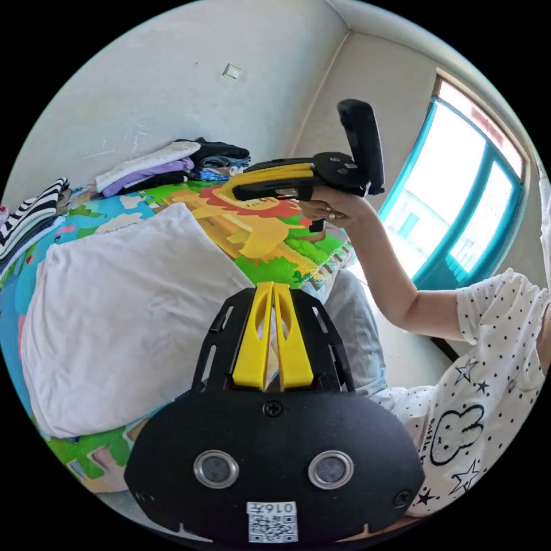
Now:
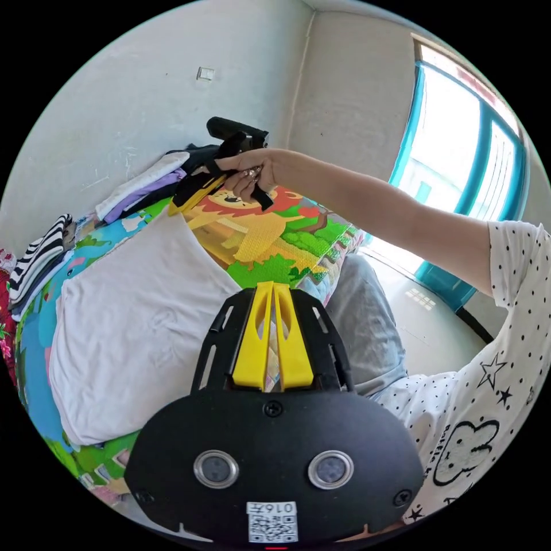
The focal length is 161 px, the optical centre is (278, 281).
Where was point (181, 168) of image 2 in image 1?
[189, 158]
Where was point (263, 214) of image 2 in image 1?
[266, 217]
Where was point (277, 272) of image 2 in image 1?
[282, 273]
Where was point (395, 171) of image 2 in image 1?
[388, 200]
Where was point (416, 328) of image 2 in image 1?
[392, 348]
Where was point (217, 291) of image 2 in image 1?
[225, 280]
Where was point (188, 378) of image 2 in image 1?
[189, 369]
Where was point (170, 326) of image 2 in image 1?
[170, 310]
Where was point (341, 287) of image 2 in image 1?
[332, 298]
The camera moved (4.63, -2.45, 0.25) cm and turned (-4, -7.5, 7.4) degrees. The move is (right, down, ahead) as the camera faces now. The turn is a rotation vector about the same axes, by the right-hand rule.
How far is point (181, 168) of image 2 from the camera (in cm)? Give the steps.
In image 1: (189, 158)
Lens distortion: too large to triangulate
Depth by eye ≈ 56.7 cm
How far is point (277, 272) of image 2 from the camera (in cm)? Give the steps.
In image 1: (282, 273)
Lens distortion: small
Without the rotation = (282, 273) rotated by (4, 7.5, -7.4) degrees = (301, 260)
Parallax in x = 301 − 277 = 24 px
Pixels from centre = 301 − 278 = 23 px
Depth = (focal length × move right − pixels from centre × move ahead) ÷ parallax = (161 × 4.63 − 23 × 0.25) ÷ 24 = (745.43 − 5.75) ÷ 24 = 739.68 ÷ 24 = 30.8 cm
